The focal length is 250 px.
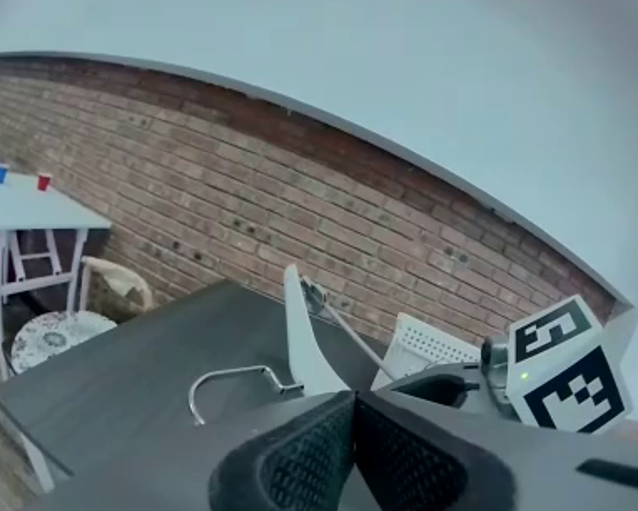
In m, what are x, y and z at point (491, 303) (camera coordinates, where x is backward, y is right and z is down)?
(-0.903, 0.724, 0.198)

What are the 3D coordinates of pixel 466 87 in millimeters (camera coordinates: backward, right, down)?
(-712, 503, -607)

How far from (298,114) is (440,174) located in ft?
1.866

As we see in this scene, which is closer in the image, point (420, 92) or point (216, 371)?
point (216, 371)

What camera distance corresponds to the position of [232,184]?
937 millimetres

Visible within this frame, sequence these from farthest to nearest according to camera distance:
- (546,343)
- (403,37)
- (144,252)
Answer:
(144,252)
(403,37)
(546,343)

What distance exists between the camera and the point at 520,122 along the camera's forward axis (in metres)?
0.704

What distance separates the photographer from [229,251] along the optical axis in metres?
0.957

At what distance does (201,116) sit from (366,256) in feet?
2.845

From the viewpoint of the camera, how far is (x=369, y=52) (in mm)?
730

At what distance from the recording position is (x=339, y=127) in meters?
0.828

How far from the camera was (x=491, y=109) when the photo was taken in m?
0.711

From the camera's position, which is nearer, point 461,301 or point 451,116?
point 451,116

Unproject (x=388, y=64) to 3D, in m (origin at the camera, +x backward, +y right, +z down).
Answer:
(-0.729, 0.218, -0.660)

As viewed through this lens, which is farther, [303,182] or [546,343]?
[303,182]

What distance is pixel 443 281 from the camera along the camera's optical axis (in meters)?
0.912

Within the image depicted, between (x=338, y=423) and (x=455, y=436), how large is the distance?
0.143 feet

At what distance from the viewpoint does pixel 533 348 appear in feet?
0.389

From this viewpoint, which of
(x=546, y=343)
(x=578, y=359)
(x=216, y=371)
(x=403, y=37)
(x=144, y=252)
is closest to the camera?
(x=578, y=359)

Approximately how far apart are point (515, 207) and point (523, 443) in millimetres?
972

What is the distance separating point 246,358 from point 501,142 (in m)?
1.043

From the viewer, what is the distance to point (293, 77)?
0.761 m

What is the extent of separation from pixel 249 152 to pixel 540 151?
1107 mm
